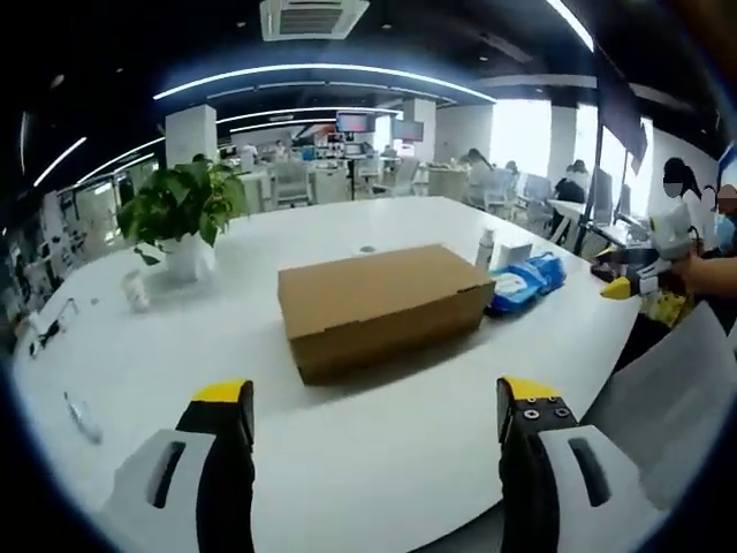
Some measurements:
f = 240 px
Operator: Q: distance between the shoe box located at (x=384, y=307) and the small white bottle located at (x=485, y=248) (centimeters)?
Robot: 31.0 cm
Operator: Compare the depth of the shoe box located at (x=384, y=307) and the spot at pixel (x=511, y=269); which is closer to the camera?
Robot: the shoe box located at (x=384, y=307)
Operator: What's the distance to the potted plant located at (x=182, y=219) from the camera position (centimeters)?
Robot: 39.1 cm
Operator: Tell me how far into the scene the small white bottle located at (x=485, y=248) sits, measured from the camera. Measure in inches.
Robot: 19.0 in
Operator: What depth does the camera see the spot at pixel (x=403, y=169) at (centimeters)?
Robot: 258.0 cm
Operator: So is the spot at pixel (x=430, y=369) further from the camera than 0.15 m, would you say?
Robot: yes
